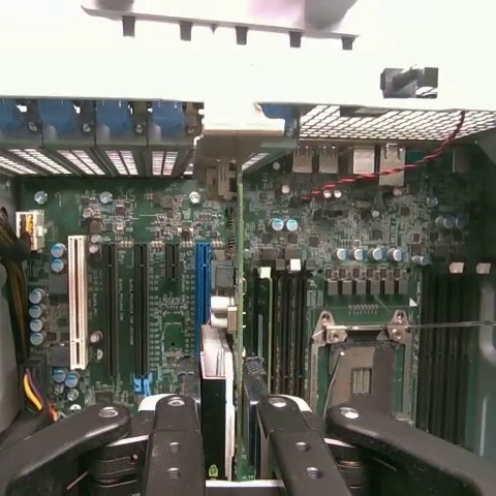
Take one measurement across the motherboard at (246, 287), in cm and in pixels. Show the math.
Real span ≈ 27.4 cm
Opposite edges: (29, 289), (421, 286)
Apparent span = √((421 − 29)² + (289 − 286)²) = 392 px
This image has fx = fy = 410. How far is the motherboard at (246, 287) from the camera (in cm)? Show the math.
Distance from the camera = focal length × real span / apparent span = 410 × 27.4 / 392 = 28.7 cm
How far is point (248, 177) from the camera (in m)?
0.276
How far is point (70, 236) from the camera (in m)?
0.267
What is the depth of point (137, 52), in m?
0.119
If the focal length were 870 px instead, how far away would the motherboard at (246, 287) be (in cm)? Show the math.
Distance from the camera = focal length × real span / apparent span = 870 × 27.4 / 392 = 60.8 cm
